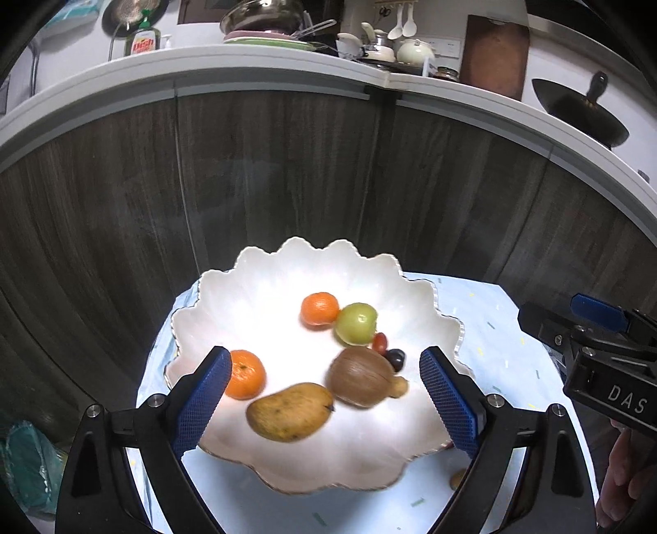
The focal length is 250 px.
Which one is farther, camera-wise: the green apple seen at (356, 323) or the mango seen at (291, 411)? the green apple
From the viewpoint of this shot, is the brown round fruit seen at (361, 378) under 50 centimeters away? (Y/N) Y
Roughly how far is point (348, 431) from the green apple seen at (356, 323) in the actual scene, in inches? 4.3 inches
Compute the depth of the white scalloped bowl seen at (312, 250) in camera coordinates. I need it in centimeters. 32.2 centimeters
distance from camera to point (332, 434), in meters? 0.199 meters
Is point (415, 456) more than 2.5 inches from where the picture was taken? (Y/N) Y
